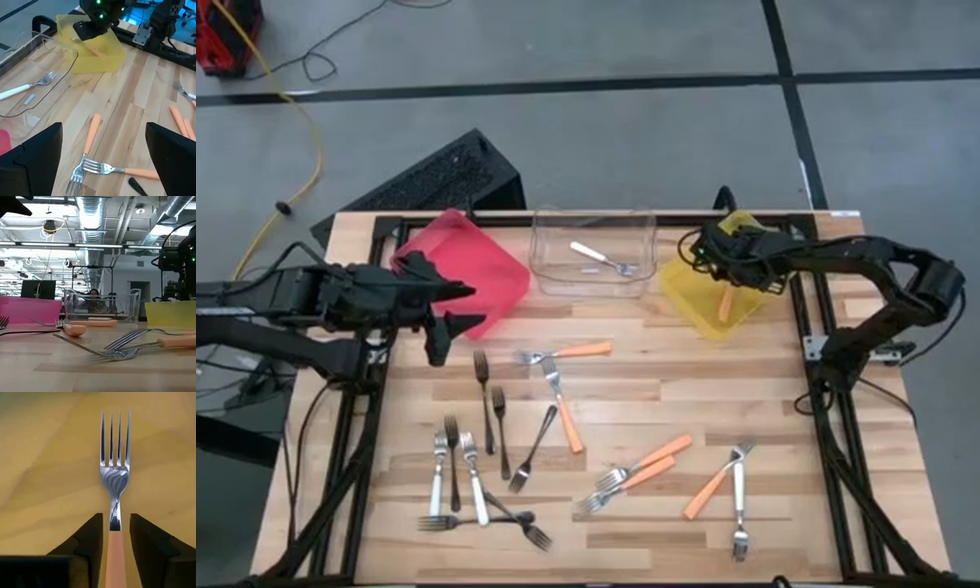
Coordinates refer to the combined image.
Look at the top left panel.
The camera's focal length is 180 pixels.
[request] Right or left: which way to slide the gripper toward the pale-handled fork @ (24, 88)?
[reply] left
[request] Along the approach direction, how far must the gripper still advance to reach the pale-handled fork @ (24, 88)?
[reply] 35.2 centimetres
